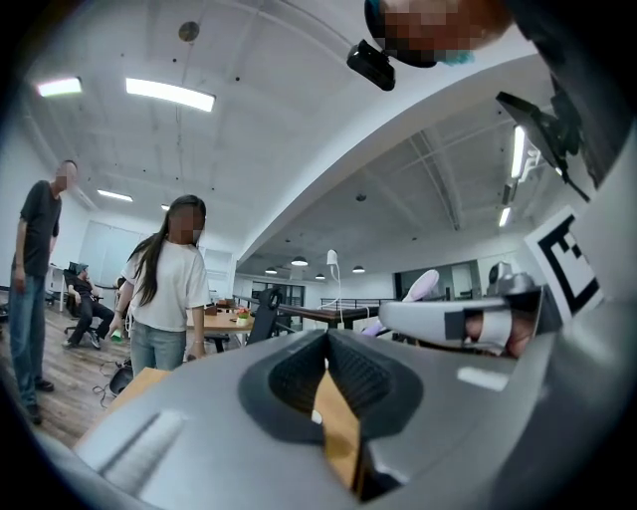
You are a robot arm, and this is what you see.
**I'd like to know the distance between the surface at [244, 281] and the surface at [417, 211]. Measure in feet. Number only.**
20.4

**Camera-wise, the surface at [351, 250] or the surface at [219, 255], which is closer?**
surface at [219, 255]

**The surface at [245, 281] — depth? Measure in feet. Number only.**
17.4

